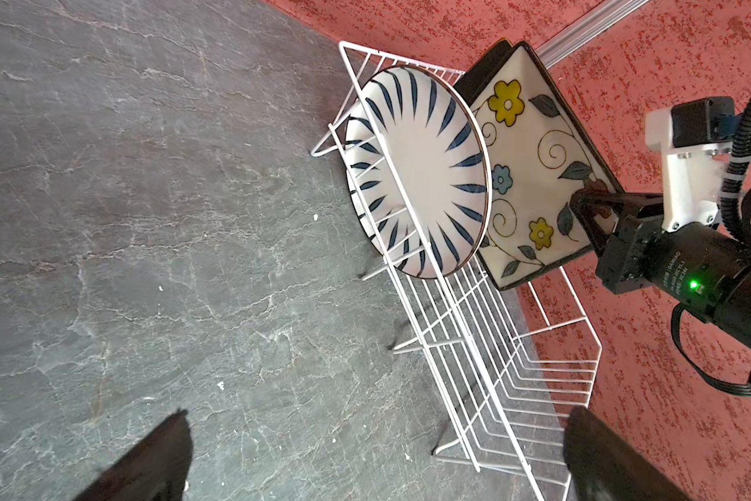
- planar end effector move to the round streaked plate near (424, 118): right 1.9 inches, up 0.2 inches
- remaining stroke from fingertips to the round streaked plate near (424, 118): 11.7 inches
